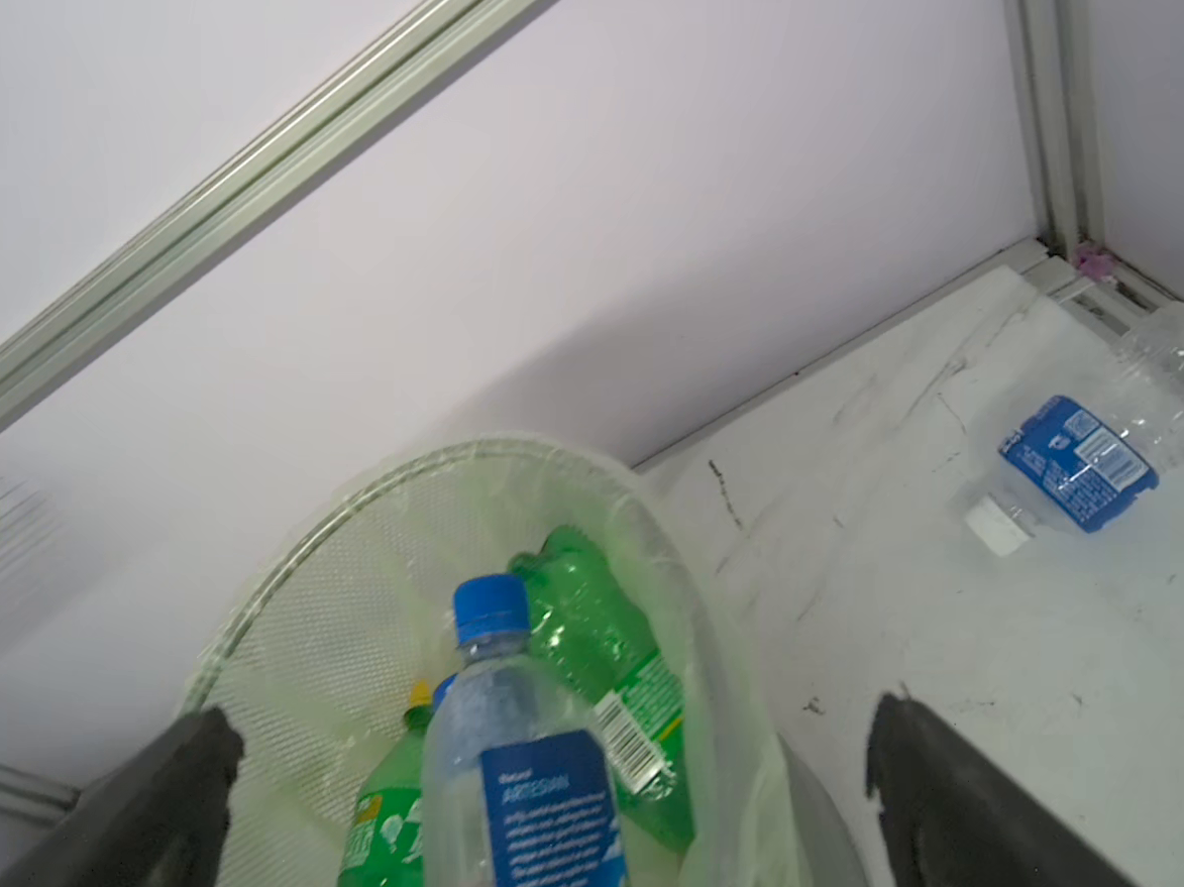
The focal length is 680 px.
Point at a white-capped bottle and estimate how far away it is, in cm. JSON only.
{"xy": [1078, 465], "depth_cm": 39.7}
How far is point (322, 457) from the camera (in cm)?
59.1
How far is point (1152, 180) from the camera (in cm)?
46.4
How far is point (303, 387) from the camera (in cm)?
54.3
